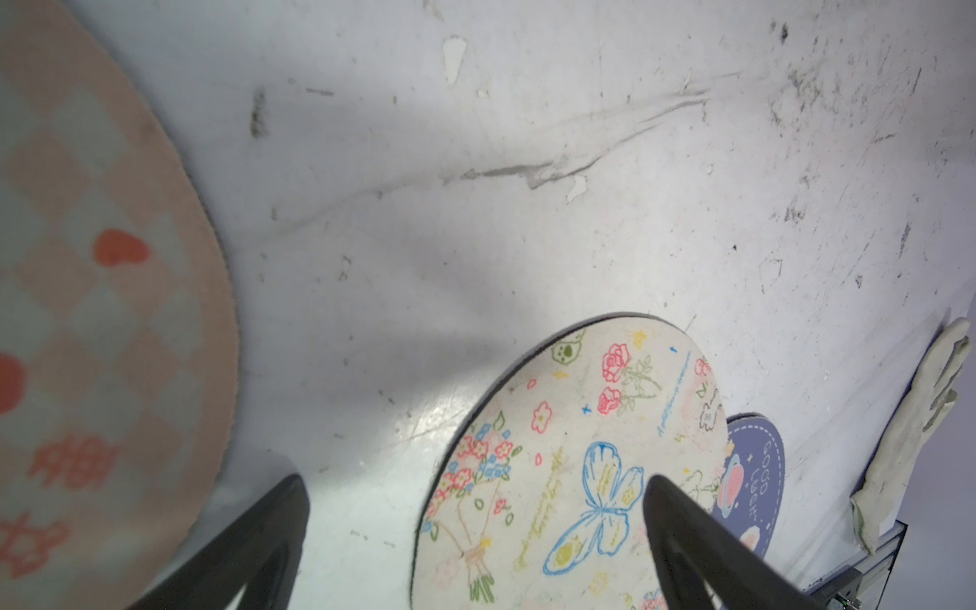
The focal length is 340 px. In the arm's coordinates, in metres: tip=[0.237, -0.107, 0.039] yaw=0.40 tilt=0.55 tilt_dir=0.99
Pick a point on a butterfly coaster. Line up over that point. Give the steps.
Butterfly coaster: at (571, 449)
Where the gripper would land: (452, 450)
Error right in the picture ≈ 0.053 m
Error up in the picture ≈ -0.015 m
Picture right, in the arm's axes = (cos(yaw), sin(yaw)) = (cos(0.40), sin(0.40)) = (0.921, 0.389)
Picture up, in the arm's axes = (-sin(yaw), cos(yaw)) = (-0.389, 0.921)
Move = error right * picture right + error up * picture up = 0.053 * (0.921, 0.389) + (-0.015) * (-0.389, 0.921) = (0.055, 0.007) m
Target = tip + move = (0.237, -0.107) + (0.055, 0.007) = (0.292, -0.100) m
Length of the move = sqrt(0.055^2 + 0.007^2) = 0.055 m
Lined up before the move (within 0.02 m)? 0.055 >= 0.02, so no
